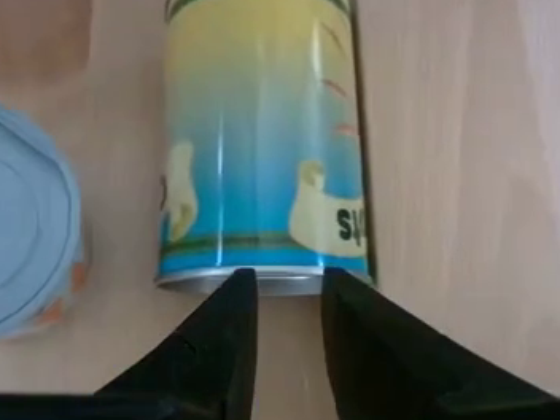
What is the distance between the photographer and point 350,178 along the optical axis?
0.154 meters

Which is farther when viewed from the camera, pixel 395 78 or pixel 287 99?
pixel 395 78

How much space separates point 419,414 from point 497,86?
0.164m

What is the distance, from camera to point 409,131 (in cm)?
18.0

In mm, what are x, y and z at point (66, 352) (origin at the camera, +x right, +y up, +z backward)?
(-74, -49, -173)

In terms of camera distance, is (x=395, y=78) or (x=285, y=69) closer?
(x=285, y=69)

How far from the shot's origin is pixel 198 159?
145mm

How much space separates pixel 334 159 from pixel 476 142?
0.066 m

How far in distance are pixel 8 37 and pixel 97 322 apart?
0.386 ft

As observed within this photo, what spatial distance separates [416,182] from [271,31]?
2.72 inches

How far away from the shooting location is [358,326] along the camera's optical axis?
81 millimetres

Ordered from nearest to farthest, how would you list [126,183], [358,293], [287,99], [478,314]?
1. [358,293]
2. [287,99]
3. [478,314]
4. [126,183]

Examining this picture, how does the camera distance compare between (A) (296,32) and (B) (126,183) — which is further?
(B) (126,183)

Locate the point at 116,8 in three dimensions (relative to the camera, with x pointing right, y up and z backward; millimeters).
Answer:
(-69, 85, -211)

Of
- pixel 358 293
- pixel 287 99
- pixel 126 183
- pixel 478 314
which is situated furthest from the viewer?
pixel 126 183

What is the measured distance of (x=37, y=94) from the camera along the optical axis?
0.629 feet

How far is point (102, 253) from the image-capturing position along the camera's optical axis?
185 mm

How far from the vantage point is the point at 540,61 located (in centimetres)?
20.6

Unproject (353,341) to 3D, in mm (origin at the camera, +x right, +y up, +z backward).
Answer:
(12, -21, -84)

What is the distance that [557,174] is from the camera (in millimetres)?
194

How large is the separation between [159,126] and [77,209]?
7.8 centimetres

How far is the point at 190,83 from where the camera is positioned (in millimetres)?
153

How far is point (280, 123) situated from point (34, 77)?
111 millimetres
